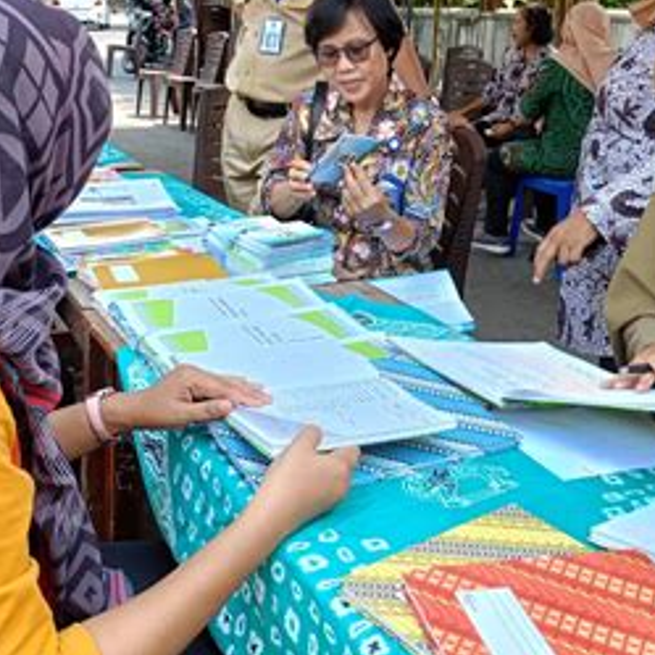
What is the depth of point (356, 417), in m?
1.283
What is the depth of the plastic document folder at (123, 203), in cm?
265.4
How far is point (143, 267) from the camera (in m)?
2.055
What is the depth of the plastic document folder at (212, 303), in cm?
171.8
